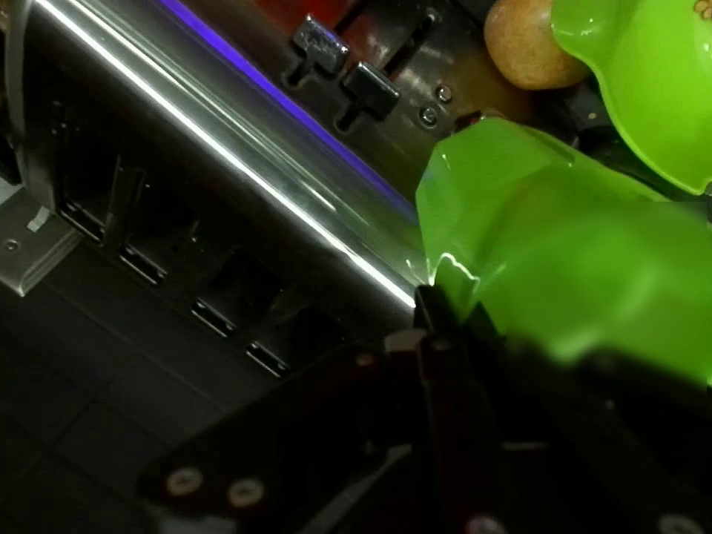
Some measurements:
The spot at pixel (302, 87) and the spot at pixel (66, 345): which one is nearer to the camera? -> Pretty sure it's the spot at pixel (302, 87).
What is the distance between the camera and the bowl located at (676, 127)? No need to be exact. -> Looks like 29 cm.
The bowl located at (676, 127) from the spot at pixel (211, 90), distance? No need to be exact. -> That's roughly 25 cm.
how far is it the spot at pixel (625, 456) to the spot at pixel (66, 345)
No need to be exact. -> Straight line: 44 cm.
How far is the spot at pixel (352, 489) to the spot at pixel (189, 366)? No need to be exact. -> Close to 38 cm.
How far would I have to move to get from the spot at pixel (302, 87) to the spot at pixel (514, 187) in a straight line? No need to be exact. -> Best guess: 16 cm.
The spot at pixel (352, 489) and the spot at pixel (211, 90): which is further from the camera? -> Probably the spot at pixel (211, 90).
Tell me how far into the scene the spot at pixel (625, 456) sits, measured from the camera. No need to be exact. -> I'd estimate 8 cm.
